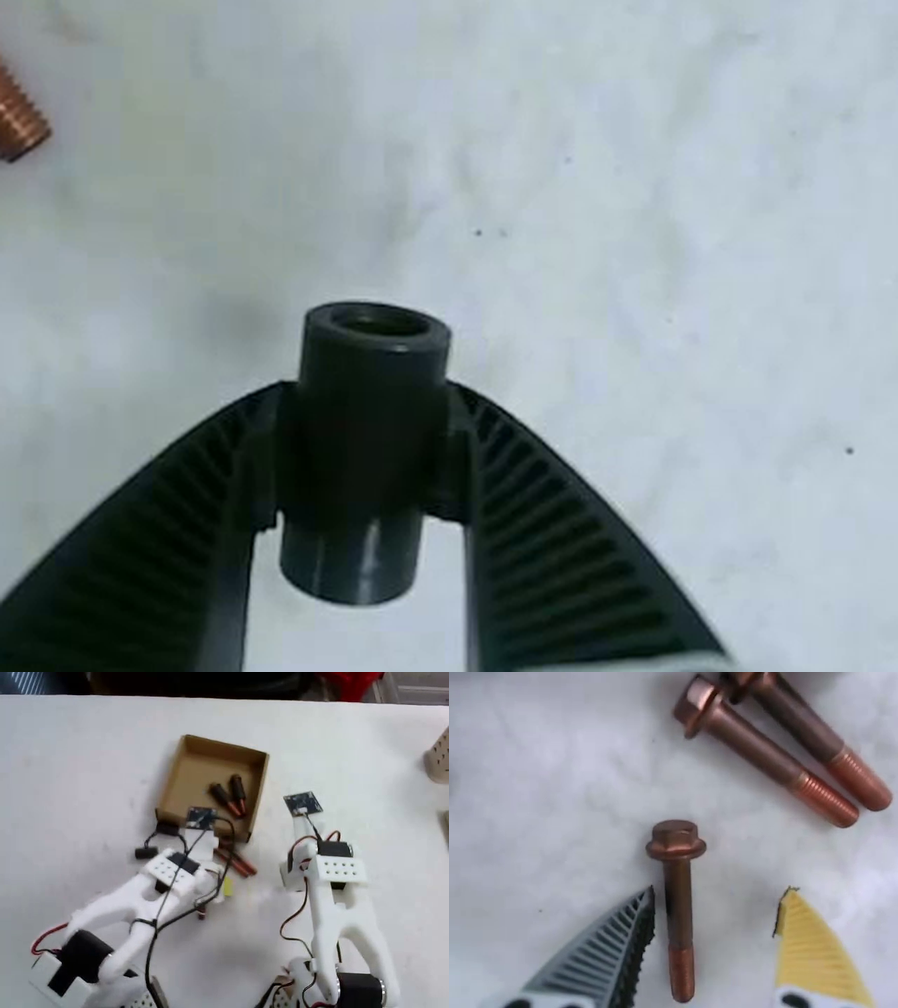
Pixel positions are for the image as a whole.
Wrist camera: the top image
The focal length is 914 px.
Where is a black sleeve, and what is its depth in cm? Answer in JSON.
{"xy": [374, 352], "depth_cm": 11.6}
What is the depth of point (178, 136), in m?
0.143
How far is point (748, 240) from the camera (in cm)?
15.1
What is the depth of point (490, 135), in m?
0.145
